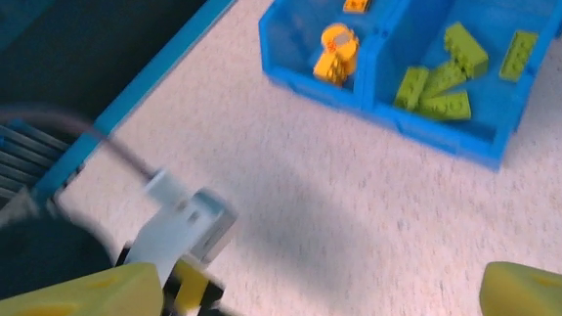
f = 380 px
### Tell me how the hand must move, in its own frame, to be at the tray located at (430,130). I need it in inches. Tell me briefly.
You'd move 4.6 in right, 3.7 in down and 11.4 in forward.

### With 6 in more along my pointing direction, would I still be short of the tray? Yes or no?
Yes

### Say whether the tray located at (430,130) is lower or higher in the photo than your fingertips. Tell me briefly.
The tray located at (430,130) is higher in the photo.

